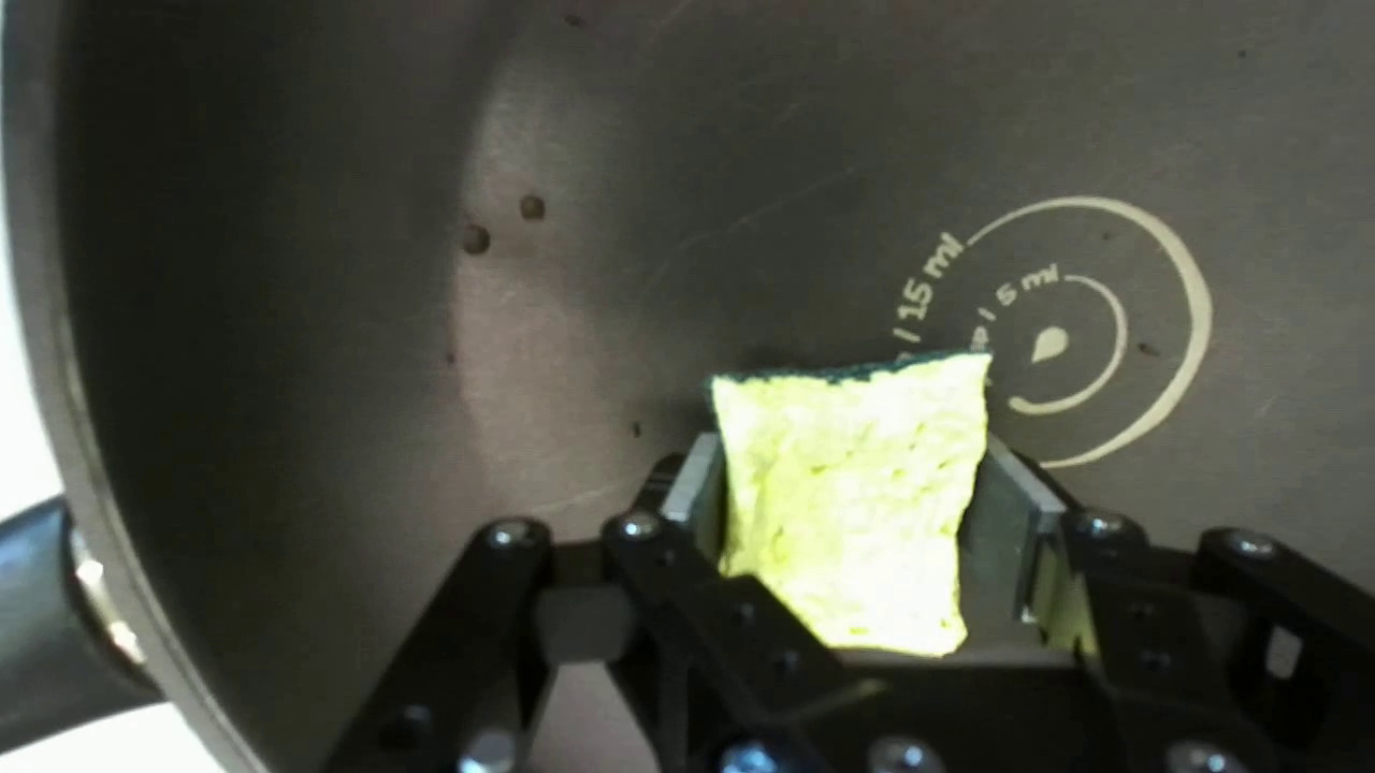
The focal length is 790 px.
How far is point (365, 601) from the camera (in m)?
0.174
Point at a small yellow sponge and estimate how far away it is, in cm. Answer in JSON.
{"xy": [859, 514], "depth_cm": 14.9}
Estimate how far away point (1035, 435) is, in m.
0.167
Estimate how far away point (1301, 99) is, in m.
0.141
